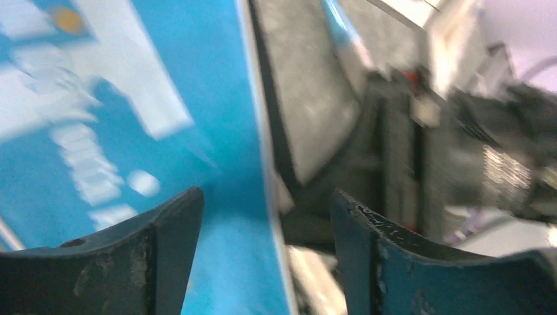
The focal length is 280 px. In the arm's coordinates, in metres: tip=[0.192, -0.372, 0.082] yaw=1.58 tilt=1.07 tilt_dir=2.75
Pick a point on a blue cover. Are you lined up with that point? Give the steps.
Blue cover: at (130, 123)
Where the gripper would land if lowered vertically: (225, 188)
Offset right in the image: about -0.058 m
Offset up in the image: about 0.039 m
Image right, in the arm's axes = (cos(yaw), sin(yaw)) = (cos(1.58), sin(1.58)) = (-0.009, 1.000)
Image up, in the arm's axes = (-sin(yaw), cos(yaw)) = (-1.000, -0.009)
Move = offset right * image right + offset up * image up = -0.058 * (-0.009, 1.000) + 0.039 * (-1.000, -0.009) = (-0.038, -0.058) m
Goal = tip + move = (0.192, -0.372) + (-0.038, -0.058) = (0.154, -0.430) m
Distance to move = sqrt((-0.038)^2 + (-0.058)^2) = 0.069 m
Lined up (within 0.02 m)? 0.069 >= 0.02, so no
